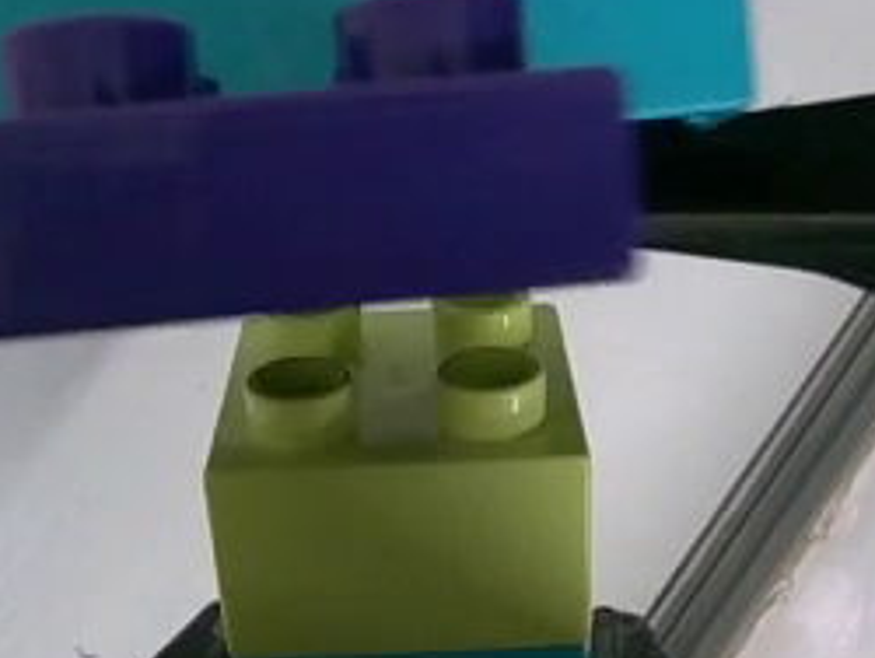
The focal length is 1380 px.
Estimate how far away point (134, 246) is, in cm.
6.1
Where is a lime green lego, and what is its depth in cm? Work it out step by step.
Pixel: (404, 467)
Opposite edges: (207, 487), (588, 469)
Span in the image = √((588 − 207)² + (487 − 469)²) = 381 px
True span ≈ 3.1 cm
Depth = focal length × true span / span in the image = 1380 × 3.1 / 381 = 11.2 cm
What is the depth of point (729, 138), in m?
0.103
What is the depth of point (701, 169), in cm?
10.5
